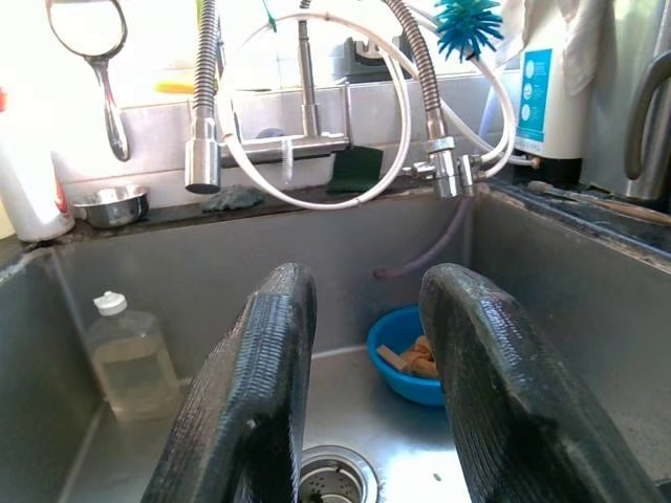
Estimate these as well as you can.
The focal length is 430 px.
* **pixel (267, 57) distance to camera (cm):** 49.9
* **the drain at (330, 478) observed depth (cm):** 42.8
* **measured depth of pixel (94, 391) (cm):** 50.1
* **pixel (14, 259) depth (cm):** 42.4
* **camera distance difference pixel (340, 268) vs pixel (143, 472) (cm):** 11.3
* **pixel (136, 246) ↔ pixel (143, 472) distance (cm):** 24.7
